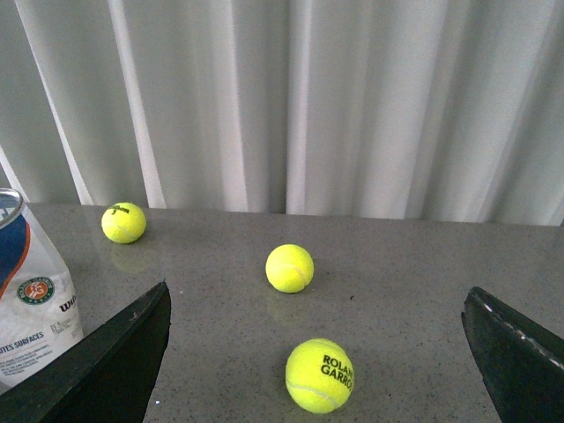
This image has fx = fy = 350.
Camera distance of point (x=163, y=51), in centimeters?

56.5 cm.

Estimate how far from the lens point (x=13, y=249) is. Answer in centimeters.

27.9 cm.

Find out if point (x=206, y=304) is farther than 100 cm from the camera
Return a boolean.

False

Distance to point (x=256, y=140) exceeds distance to point (x=8, y=279) by how much, in centimeters?

35.4 cm.

